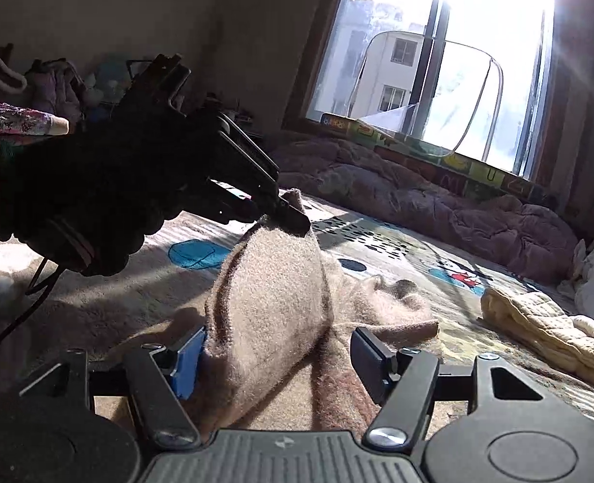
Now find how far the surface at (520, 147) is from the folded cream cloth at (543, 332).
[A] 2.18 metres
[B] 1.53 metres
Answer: [B] 1.53 metres
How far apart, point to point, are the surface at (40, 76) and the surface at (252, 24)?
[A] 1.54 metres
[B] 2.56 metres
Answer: [A] 1.54 metres
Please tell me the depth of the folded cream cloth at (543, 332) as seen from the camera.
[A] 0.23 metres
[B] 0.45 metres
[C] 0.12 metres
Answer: [B] 0.45 metres
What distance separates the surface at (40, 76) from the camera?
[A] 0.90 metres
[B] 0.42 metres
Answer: [A] 0.90 metres
